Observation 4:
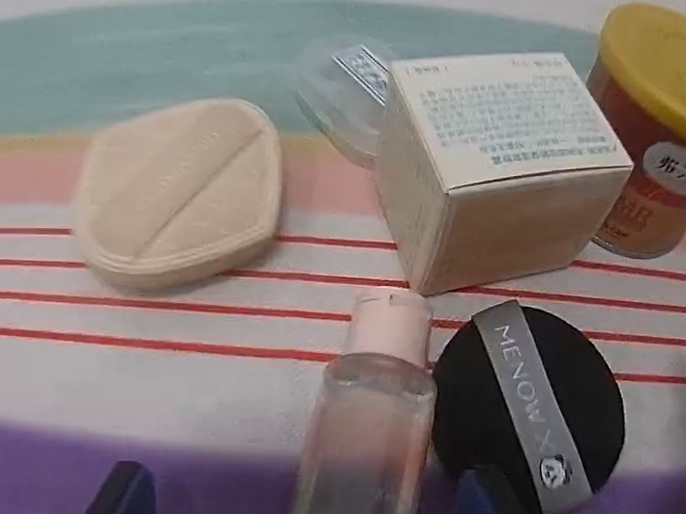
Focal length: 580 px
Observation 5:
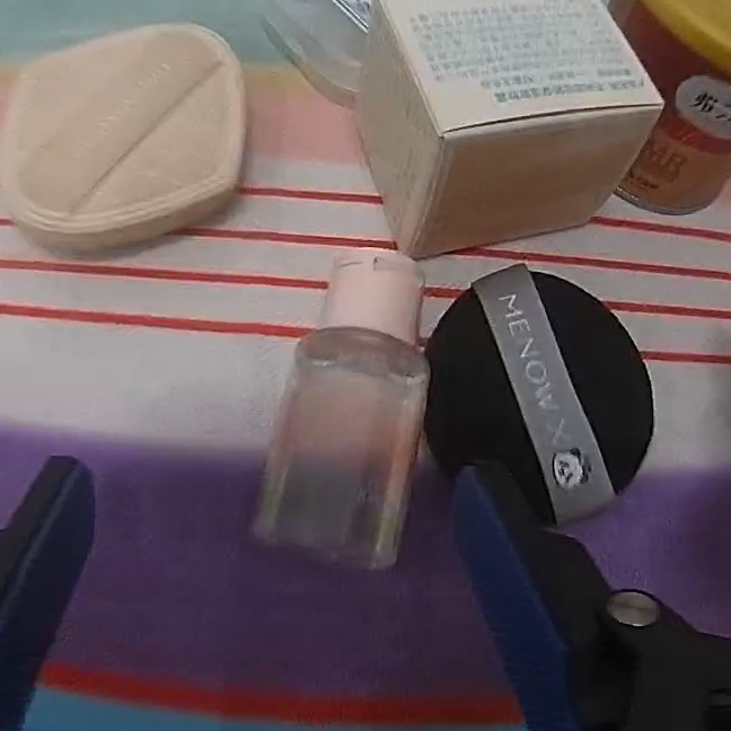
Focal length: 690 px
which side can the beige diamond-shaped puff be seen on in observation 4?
left
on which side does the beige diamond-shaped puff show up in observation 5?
left
